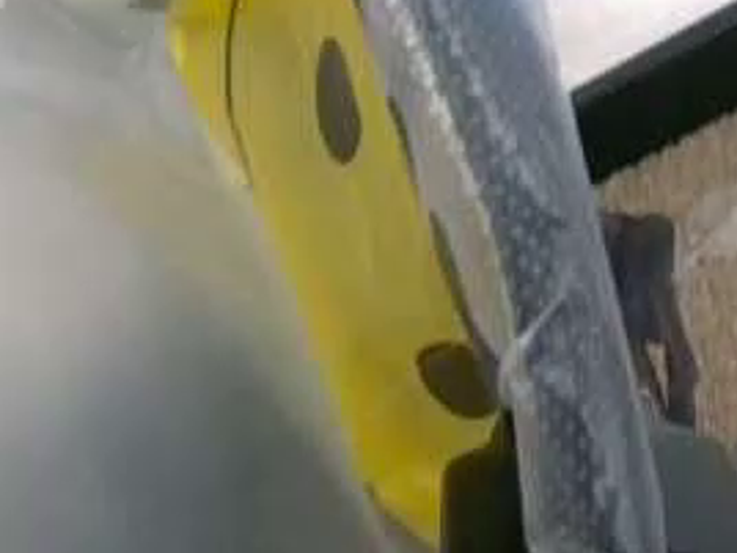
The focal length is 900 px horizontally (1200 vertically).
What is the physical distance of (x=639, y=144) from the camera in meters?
0.495

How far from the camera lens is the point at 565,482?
0.302ft

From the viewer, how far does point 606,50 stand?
47.3cm

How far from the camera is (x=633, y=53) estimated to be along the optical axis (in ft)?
1.555
